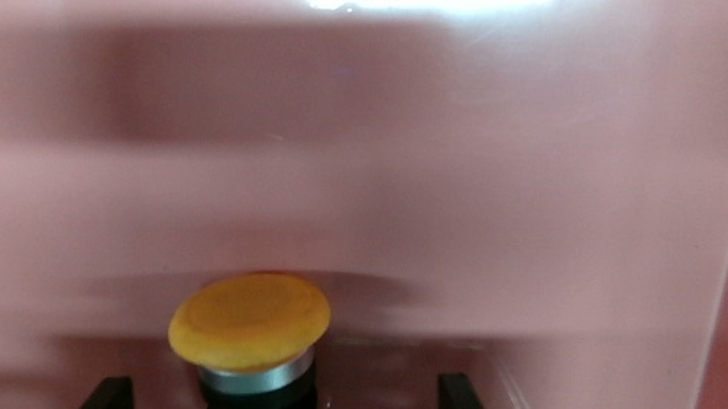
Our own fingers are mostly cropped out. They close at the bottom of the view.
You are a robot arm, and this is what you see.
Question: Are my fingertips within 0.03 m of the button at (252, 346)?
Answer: No.

